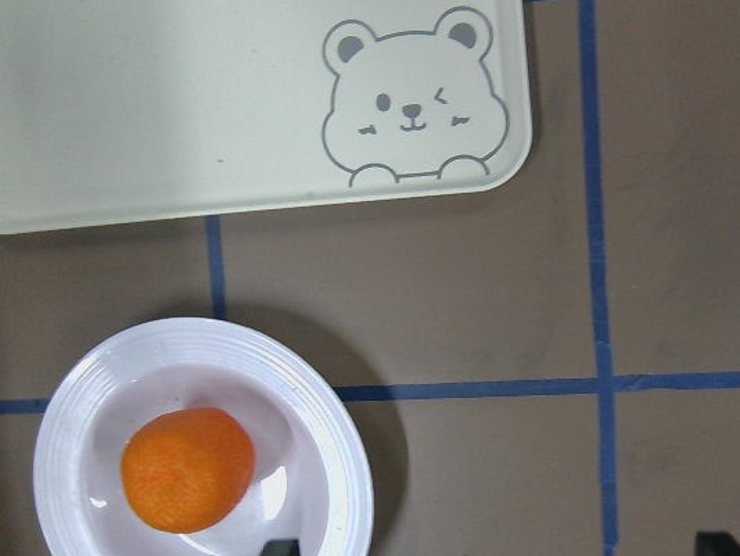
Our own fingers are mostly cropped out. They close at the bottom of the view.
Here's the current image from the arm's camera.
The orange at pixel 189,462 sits 0.25 meters from the gripper's fingertips.
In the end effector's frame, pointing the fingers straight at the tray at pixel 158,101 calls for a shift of 0.20 meters to the left and 0.17 meters up.
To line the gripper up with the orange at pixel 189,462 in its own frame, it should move 0.16 meters to the left and 0.05 meters down.
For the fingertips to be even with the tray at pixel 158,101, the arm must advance 0.27 meters.
